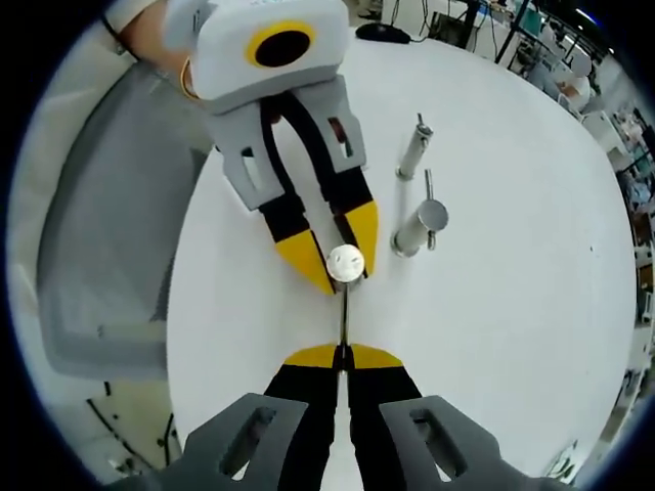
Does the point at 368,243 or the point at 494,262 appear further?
the point at 494,262

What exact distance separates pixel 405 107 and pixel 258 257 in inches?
9.34

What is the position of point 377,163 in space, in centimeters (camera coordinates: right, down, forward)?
(3.7, -8.3, 19.4)

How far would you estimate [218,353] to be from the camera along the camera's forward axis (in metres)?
0.157

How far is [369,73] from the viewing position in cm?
23.5

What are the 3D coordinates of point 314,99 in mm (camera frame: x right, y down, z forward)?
(-13, -86, 102)

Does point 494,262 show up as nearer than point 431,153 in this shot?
Yes

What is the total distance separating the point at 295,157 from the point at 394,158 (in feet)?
0.322

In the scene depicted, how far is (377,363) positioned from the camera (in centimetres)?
8.5

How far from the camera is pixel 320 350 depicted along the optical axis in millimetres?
95

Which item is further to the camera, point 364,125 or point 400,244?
point 364,125

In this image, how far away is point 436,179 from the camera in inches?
7.46

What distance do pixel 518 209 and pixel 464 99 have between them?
0.598ft

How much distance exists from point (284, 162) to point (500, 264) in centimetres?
23.7

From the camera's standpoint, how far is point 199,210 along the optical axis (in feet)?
0.620

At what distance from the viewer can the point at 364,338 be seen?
0.523ft

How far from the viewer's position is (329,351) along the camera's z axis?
0.311 feet

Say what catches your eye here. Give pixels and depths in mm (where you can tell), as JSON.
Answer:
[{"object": "thin cotter pin", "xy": [344, 312]}, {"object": "worktop", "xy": [491, 256], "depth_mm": 171}, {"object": "upright pin", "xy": [347, 262], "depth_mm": 108}]
